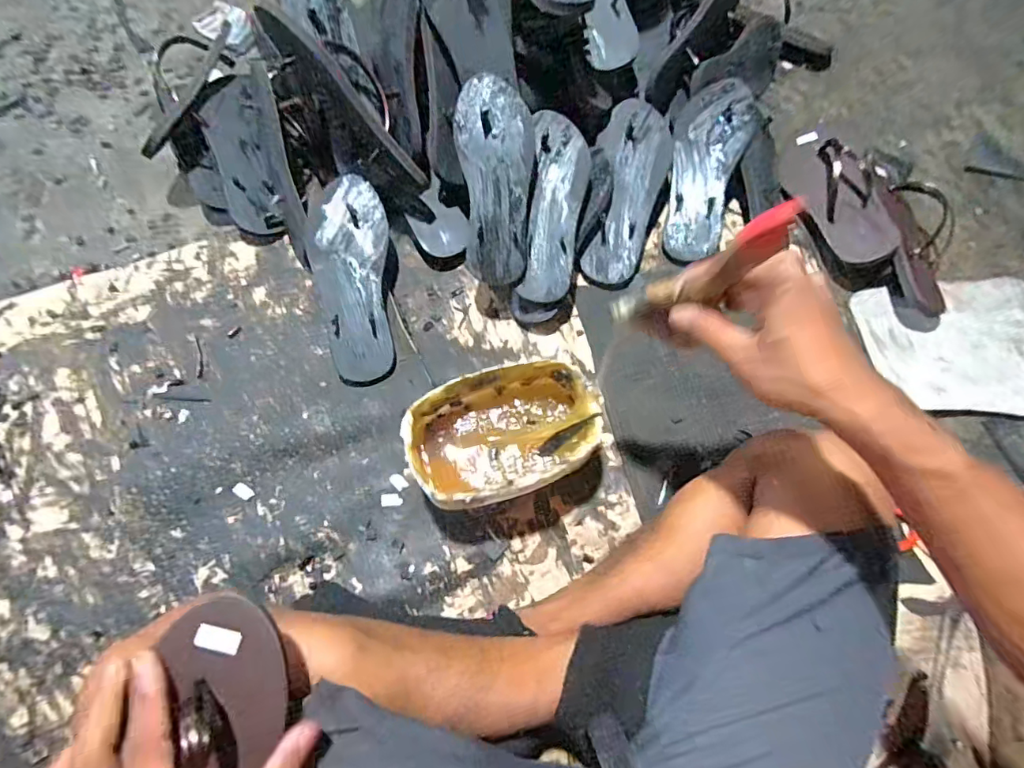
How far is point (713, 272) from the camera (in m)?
0.351
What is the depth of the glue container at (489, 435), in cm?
55.5
